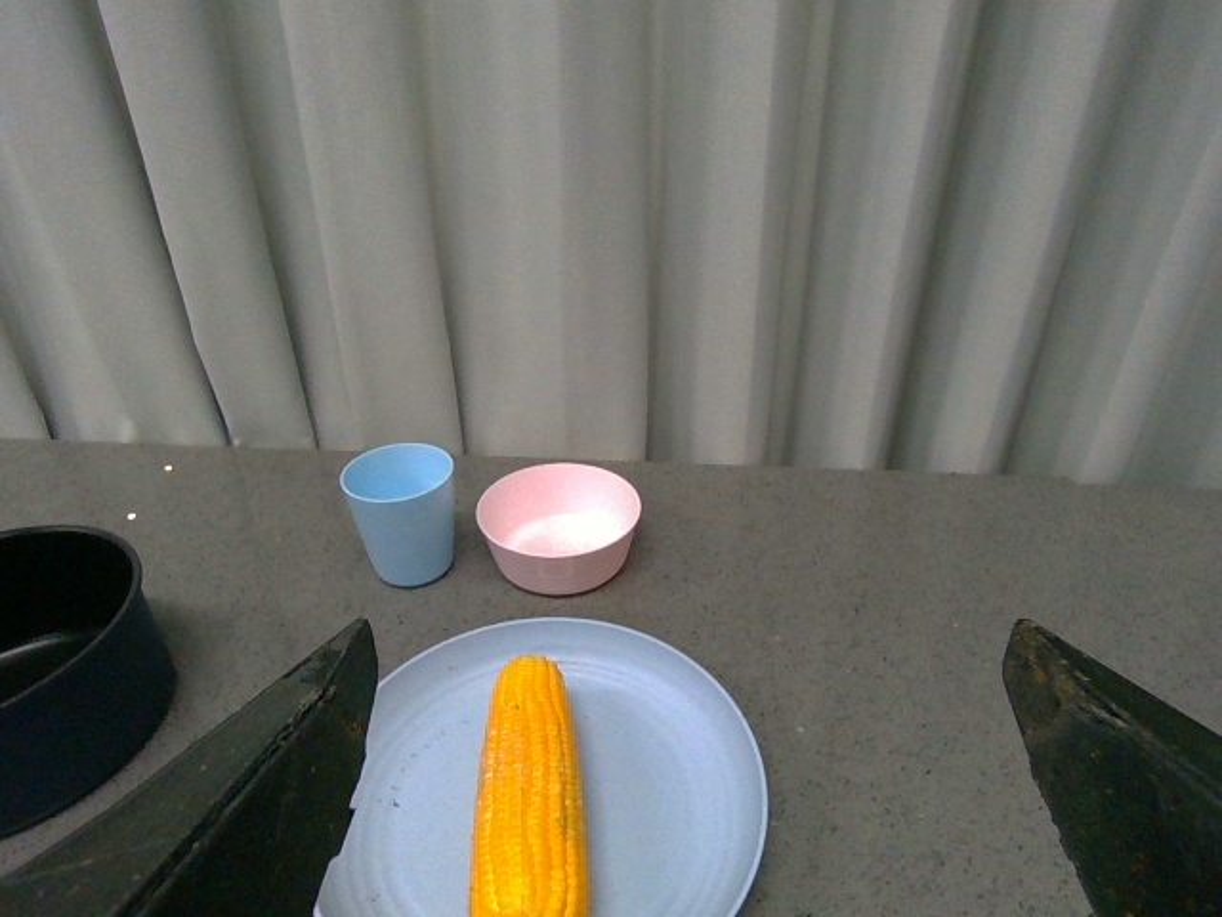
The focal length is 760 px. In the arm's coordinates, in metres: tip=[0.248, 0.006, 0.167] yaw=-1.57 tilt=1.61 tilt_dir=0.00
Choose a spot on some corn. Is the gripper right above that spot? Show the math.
Corn: pixel (529, 803)
Going straight down, the gripper lands: below the image
Offset right in the image ~ -0.051 m
Offset up in the image ~ 0.153 m
Image right, in the arm's axes = (cos(yaw), sin(yaw)) = (cos(-1.57), sin(-1.57)) = (0.001, -1.000)
Image up, in the arm's axes = (-sin(yaw), cos(yaw)) = (1.000, 0.001)
Move = offset right * image right + offset up * image up = -0.051 * (0.001, -1.000) + 0.153 * (1.000, 0.001) = (0.153, 0.051) m
Goal = tip + move = (0.248, 0.006) + (0.153, 0.051) = (0.401, 0.057) m
Length of the move = sqrt(0.153**2 + 0.051**2) = 0.161 m
Lined up (within 0.02 m)? 0.161 >= 0.02, so no
